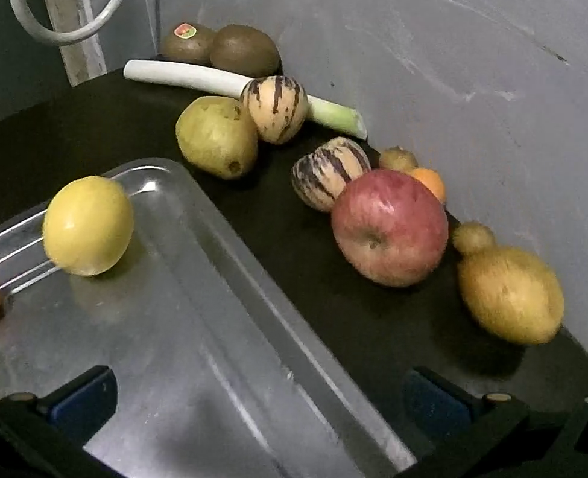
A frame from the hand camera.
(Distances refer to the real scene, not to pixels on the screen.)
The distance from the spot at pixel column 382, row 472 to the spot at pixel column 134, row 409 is 0.129 m.
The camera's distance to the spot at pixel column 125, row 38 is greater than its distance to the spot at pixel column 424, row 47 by 0.381 m.
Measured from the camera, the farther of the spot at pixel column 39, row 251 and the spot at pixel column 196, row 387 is the spot at pixel column 39, row 251.
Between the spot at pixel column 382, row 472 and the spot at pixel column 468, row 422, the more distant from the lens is the spot at pixel column 382, row 472.
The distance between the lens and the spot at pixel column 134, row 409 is 0.211 m.
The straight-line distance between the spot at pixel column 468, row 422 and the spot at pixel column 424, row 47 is 0.237 m.
